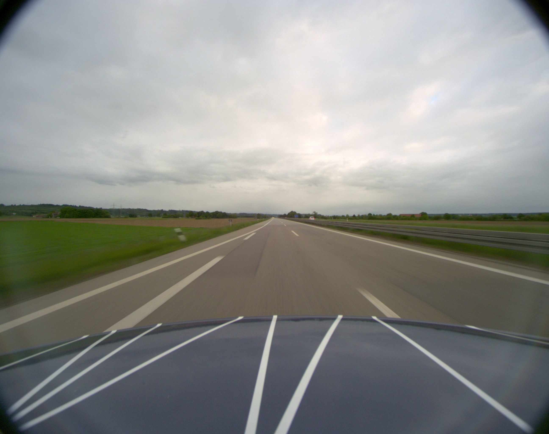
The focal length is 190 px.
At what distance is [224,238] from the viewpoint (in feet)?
53.3

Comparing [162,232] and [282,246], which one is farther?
[162,232]

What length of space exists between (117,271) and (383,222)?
45218 millimetres

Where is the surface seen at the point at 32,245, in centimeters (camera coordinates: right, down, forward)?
(-2449, 268, 1942)

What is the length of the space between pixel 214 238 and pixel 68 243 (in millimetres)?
17905

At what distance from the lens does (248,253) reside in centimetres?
905

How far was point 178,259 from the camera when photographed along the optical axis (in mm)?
8116

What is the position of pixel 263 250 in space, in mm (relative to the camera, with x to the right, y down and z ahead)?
(-606, 1580, 9623)

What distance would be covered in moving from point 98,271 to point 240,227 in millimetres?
23166

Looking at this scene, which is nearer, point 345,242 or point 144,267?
point 144,267

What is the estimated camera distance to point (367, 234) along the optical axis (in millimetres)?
15301

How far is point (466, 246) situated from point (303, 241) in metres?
7.62

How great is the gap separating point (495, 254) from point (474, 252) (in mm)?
893

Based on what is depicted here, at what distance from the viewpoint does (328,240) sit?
41.9ft

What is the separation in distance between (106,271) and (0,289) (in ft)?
7.11

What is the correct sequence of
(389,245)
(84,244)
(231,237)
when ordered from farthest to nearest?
1. (84,244)
2. (231,237)
3. (389,245)

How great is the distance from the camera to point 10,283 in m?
4.95

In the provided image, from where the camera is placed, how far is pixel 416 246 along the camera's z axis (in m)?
9.81

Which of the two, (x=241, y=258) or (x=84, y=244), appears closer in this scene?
(x=241, y=258)

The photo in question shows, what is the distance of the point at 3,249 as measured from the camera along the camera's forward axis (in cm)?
1754

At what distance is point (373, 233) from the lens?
583 inches

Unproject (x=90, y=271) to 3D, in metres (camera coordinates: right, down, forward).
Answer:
(-5.94, 1.69, 6.18)

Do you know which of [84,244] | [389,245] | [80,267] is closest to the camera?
[80,267]
